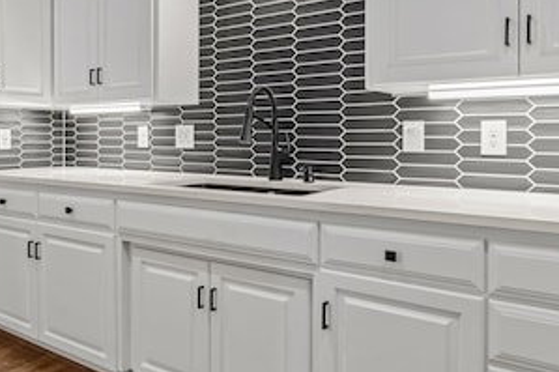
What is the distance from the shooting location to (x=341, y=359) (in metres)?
1.99

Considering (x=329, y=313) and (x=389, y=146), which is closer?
(x=329, y=313)

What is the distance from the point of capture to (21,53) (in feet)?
9.96

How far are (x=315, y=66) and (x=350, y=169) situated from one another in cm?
51

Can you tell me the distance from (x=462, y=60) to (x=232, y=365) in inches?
55.4

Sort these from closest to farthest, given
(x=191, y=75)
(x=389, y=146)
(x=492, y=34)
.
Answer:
(x=492, y=34)
(x=389, y=146)
(x=191, y=75)

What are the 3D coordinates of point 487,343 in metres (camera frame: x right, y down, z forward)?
(0.56, 0.43, 1.74)

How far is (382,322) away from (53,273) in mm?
1722

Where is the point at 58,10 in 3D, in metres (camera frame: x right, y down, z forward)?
(-1.36, -1.08, 3.13)

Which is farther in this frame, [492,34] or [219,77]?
[219,77]

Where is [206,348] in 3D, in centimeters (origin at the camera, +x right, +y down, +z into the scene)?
(-31, 65, 231)

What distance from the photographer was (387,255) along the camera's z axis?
1.86 m

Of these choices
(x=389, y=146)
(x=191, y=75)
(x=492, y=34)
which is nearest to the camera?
(x=492, y=34)

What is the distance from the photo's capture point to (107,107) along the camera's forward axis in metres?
3.15

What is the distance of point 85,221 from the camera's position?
2620 millimetres

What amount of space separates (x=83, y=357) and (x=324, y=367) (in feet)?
4.35

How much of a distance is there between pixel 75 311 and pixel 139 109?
3.96 ft

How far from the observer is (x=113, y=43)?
285 centimetres

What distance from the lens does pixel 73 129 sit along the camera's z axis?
142 inches

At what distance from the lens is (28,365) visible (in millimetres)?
2815

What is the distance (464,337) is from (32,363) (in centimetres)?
216

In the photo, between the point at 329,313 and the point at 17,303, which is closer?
the point at 329,313

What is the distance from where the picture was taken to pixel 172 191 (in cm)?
227
